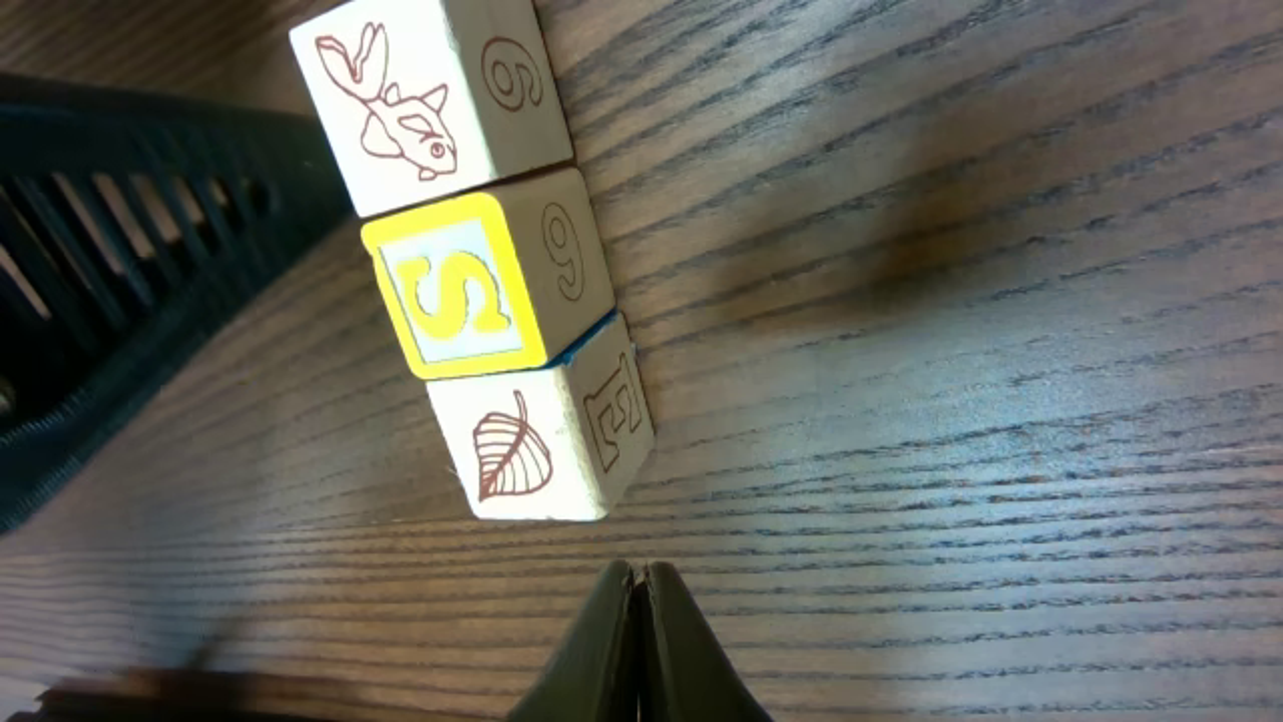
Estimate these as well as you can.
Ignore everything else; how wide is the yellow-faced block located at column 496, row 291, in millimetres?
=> Best guess: 40 mm.
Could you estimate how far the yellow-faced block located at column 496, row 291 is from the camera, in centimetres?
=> About 10.8 cm.
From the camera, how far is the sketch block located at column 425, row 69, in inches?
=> Close to 3.9 in.
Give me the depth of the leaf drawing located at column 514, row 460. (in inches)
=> About 4.7 in.
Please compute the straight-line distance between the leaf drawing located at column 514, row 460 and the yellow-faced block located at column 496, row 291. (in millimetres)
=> approx 32 mm
